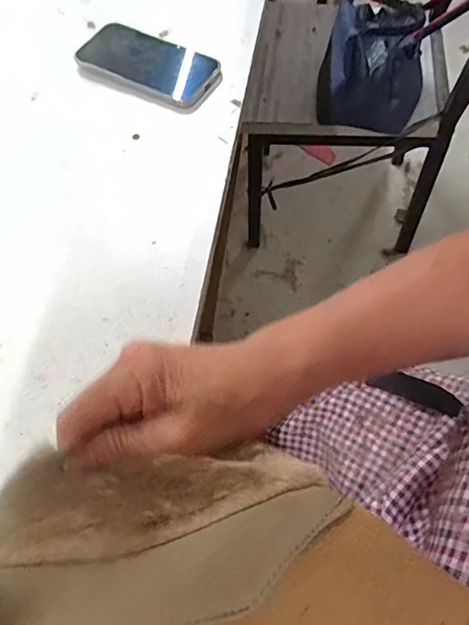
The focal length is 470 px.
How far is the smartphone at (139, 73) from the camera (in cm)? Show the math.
Opposite edges: (82, 44), (211, 93)
True size across the view: about 15.3 cm
Apparent size = sqrt((211 - 82)^2 + (93 - 44)^2) = 138 px
Distance from the camera = focal length * true size / apparent size = 470 * 15.3 / 138 = 52.1 cm
